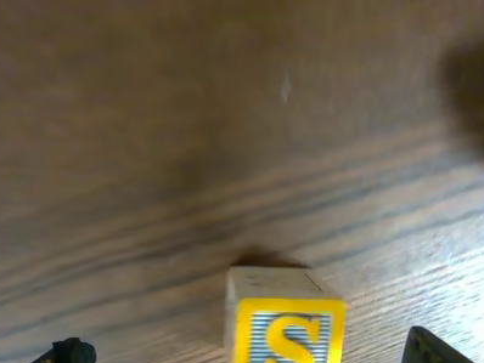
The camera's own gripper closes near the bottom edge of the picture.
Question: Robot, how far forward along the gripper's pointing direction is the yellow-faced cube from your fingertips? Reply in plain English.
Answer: 1.6 cm forward.

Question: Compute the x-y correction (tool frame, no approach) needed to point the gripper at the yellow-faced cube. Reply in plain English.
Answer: Slide 1.4 cm to the right and 0.3 cm up.

